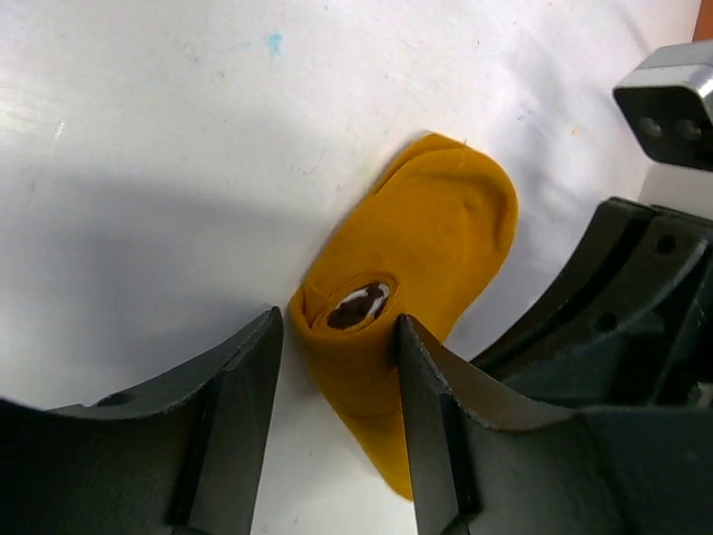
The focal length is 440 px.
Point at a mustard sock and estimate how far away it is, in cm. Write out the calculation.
Location: (427, 240)
Edges: (343, 420), (452, 141)
Apparent span = √((452 − 343)² + (420 − 141)²) = 300 px
True span ≈ 12.4 cm
Distance = focal length × true span / apparent span = 440 × 12.4 / 300 = 18.2 cm
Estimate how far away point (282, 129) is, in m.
0.144
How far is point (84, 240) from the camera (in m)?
0.113
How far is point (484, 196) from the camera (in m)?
0.202
